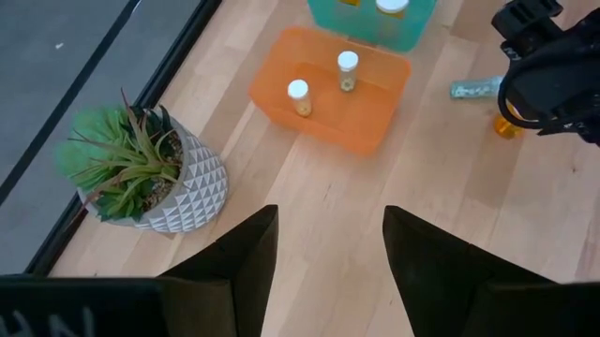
Would the round white cap at x=298, y=85 have to shift right in the image to move horizontally toward the potted plant? -> no
To tow the potted plant further from the centre of the photo, which side of it should the rope be tied to, right or left? -> left
In pixel coordinates where y counts downward from the top row, which of the potted plant or the round white cap at x=298, y=85 has the larger y value? -> the potted plant
Rotate this image 180 degrees: would the potted plant then appear higher than the round white cap at x=298, y=85? -> yes
